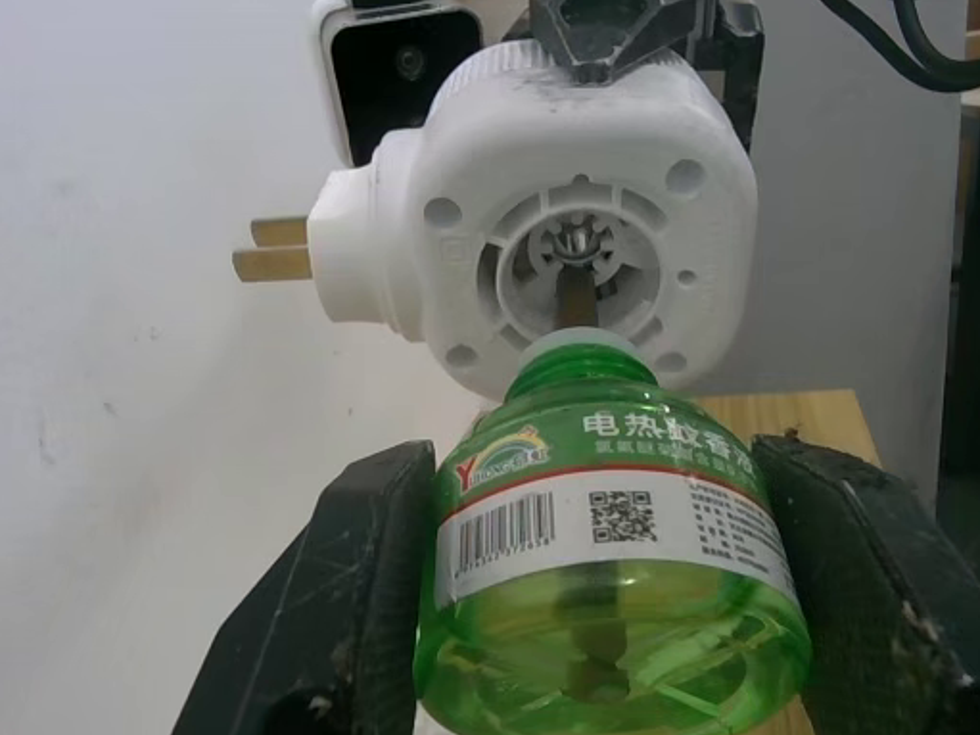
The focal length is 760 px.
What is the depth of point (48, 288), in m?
0.31
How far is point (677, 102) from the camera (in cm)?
10.6
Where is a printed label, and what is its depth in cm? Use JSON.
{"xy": [595, 513], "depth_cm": 7.1}
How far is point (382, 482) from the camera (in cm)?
7.9
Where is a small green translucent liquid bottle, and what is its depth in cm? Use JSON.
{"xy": [612, 615], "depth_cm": 6.8}
